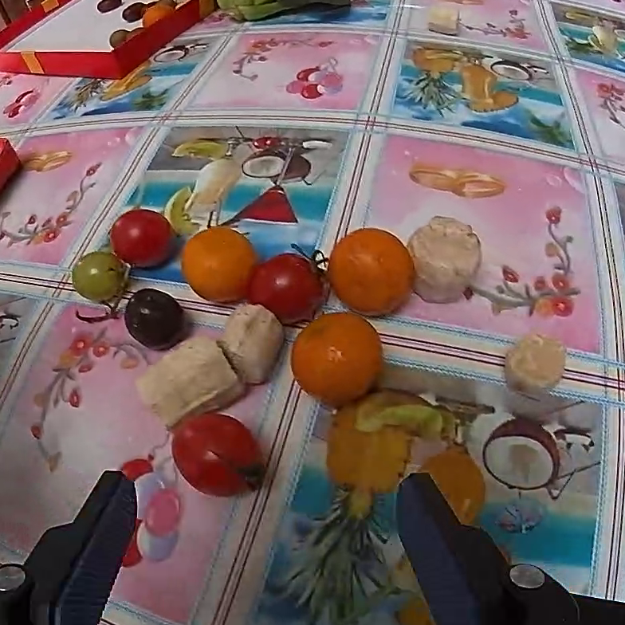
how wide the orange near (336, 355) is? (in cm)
About 3.3 centimeters.
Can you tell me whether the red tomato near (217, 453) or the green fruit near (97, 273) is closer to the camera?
The red tomato.
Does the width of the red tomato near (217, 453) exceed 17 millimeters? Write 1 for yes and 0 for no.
1
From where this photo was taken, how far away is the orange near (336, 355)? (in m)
About 0.175 meters.
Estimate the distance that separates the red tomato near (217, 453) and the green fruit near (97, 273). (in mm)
About 116 millimeters.
